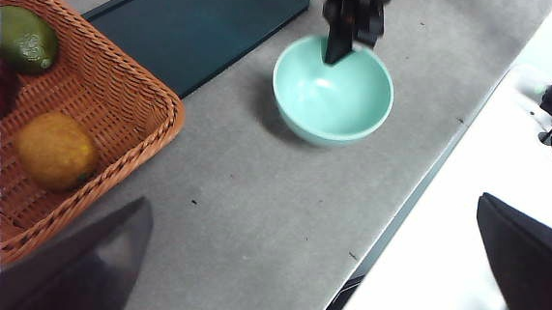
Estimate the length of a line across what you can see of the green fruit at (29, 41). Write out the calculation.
Physical size: about 6.4 cm
Endpoints: (29, 10), (29, 74)
Apparent size = 74 - 10 = 64 px
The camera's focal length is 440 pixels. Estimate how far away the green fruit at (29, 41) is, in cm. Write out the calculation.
Distance from the camera = focal length * physical size / apparent size = 440 * 6.4 / 64 = 44.0 cm
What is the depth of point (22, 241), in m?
0.32
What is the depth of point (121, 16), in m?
0.53
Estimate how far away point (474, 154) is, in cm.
50.4
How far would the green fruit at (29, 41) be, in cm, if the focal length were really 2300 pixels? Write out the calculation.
Distance from the camera = focal length * physical size / apparent size = 2300 * 6.4 / 64 = 230.0 cm
